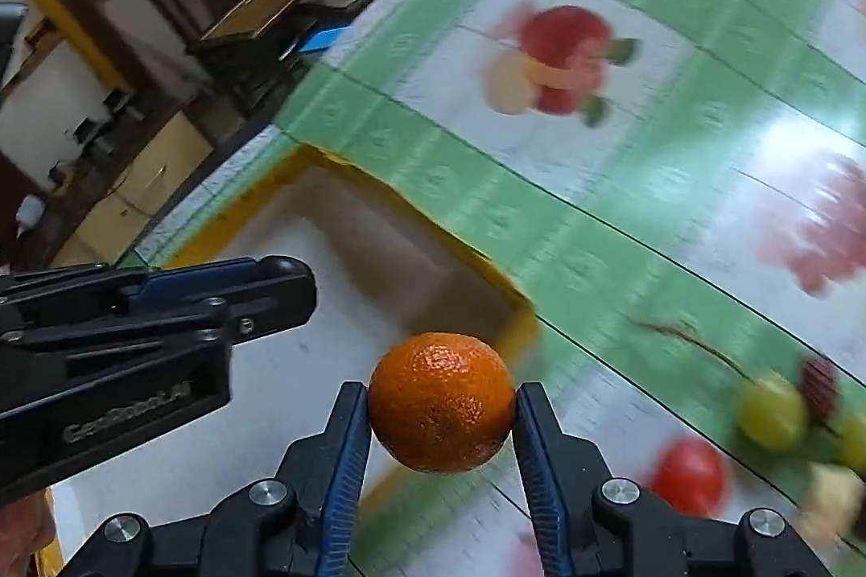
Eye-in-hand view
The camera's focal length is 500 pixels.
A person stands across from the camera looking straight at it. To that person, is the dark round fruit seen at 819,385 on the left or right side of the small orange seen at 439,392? left
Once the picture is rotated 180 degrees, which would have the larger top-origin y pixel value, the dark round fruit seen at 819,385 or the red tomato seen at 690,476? the dark round fruit
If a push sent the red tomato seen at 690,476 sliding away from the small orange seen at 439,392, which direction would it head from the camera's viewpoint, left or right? right
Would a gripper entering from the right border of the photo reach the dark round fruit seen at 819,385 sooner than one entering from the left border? yes
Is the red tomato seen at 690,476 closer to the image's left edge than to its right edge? no
